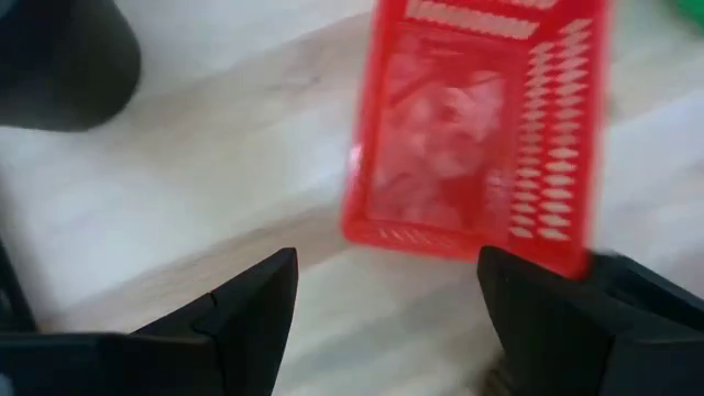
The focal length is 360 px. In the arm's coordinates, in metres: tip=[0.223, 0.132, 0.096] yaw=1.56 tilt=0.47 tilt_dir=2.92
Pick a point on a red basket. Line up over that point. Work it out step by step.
Red basket: at (473, 157)
Where the gripper would land: (355, 252)
Gap right in the image ≈ 0.073 m
Gap up in the image ≈ 0.058 m
Image right, in the arm's axes = (cos(yaw), sin(yaw)) = (cos(1.56), sin(1.56)) = (0.011, 1.000)
Image up, in the arm's axes = (-sin(yaw), cos(yaw)) = (-1.000, 0.011)
Move = gap right × image right + gap up × image up = 0.073 × (0.011, 1.000) + 0.058 × (-1.000, 0.011) = (-0.057, 0.074) m
New position = tip + move = (0.223, 0.132) + (-0.057, 0.074) = (0.166, 0.206) m
Length of the move = √((-0.057)² + 0.074²) = 0.093 m
Already lined up (within 0.02 m)? 0.093 ≥ 0.02, so no
